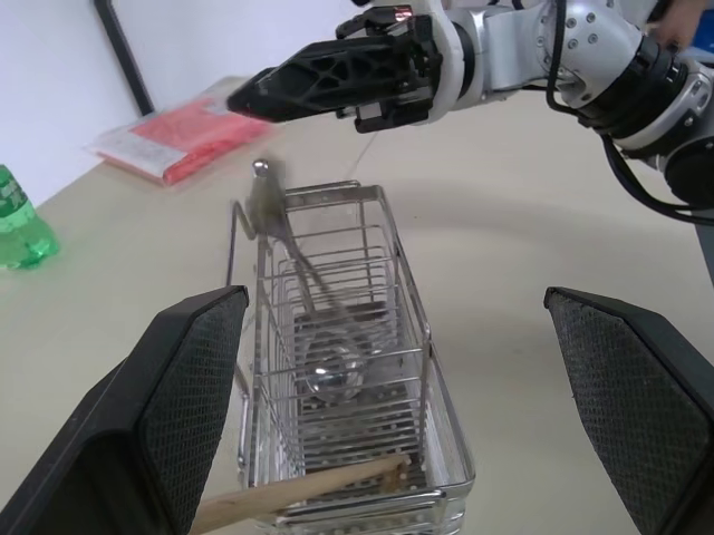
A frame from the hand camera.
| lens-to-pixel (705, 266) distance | 38.6 centimeters. |
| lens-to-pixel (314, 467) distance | 27.9 centimeters. |
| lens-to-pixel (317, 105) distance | 20.7 centimeters. |
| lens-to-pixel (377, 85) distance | 21.8 centimeters. |
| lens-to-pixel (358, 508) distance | 15.3 centimeters. |
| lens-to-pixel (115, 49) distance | 87.7 centimeters. |
